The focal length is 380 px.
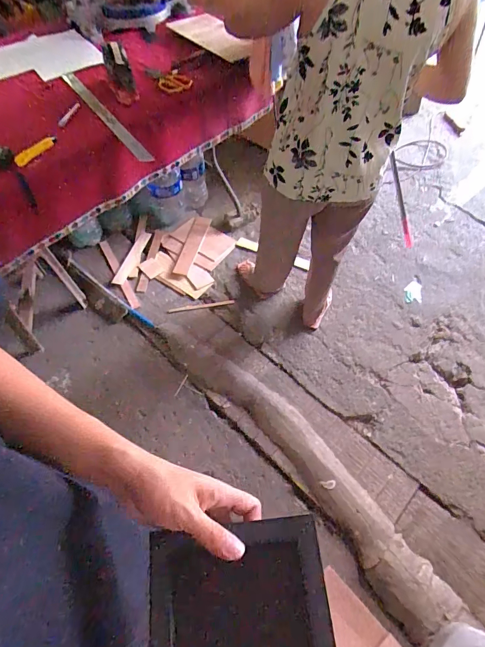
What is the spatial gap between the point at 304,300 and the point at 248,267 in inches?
12.45

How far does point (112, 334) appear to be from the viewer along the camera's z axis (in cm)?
162.7

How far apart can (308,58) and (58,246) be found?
1438 millimetres

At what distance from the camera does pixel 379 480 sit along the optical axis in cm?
132.1

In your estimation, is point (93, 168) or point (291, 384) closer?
point (93, 168)

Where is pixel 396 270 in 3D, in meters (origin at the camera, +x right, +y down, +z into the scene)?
(0.759, -0.260, 1.850)

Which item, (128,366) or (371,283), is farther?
(371,283)

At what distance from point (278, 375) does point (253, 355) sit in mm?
132

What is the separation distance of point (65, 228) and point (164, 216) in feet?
2.296

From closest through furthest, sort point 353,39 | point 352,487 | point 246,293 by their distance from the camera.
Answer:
point 353,39 → point 352,487 → point 246,293

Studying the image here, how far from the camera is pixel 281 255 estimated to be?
5.613ft

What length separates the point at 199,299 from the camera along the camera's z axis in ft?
5.726

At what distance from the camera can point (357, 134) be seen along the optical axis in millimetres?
923

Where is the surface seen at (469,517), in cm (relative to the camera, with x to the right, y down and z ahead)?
(75.9, 64.6, 125.3)

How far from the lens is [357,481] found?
4.233 feet

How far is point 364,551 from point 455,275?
133.9 cm

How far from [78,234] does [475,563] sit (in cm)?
205.9

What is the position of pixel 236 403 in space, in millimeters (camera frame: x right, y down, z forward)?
(-22, 306, 1434)

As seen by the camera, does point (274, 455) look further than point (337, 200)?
Yes

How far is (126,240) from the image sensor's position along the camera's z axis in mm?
1872

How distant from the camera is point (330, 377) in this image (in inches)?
59.72

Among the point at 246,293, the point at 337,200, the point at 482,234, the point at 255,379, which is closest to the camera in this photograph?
the point at 337,200

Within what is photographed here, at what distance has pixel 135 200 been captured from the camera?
5.846 feet
